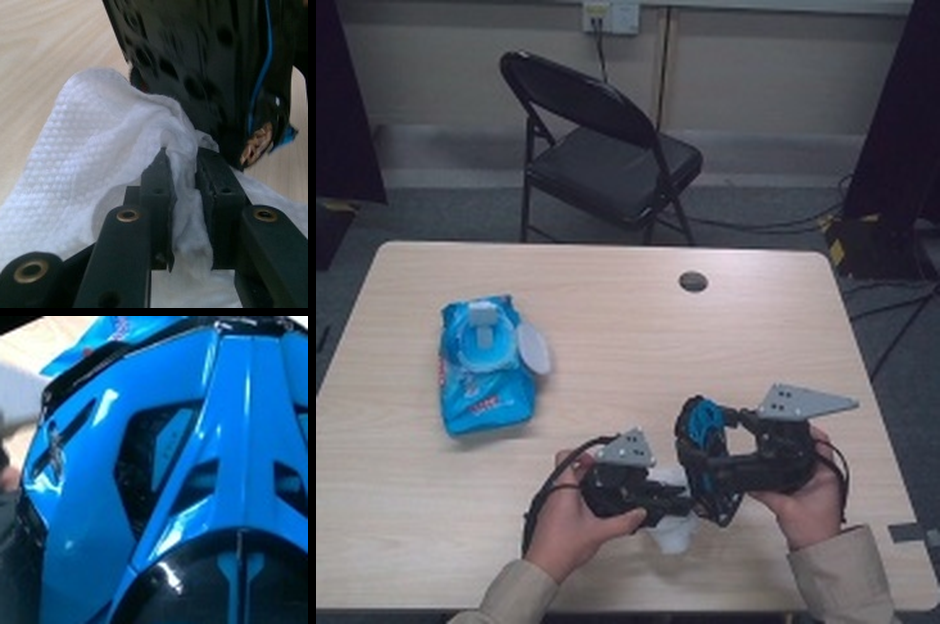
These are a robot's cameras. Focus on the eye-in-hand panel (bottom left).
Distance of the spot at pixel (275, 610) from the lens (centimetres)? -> It's about 6.9 cm away.
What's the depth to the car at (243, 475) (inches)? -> That's 2.7 in.
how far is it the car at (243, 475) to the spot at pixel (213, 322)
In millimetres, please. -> I get 22 mm.
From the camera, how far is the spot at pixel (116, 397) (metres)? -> Depth: 0.072 m.
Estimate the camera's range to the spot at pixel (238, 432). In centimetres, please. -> I'd say 6.9 cm.
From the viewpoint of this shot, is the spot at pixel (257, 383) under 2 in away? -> No.
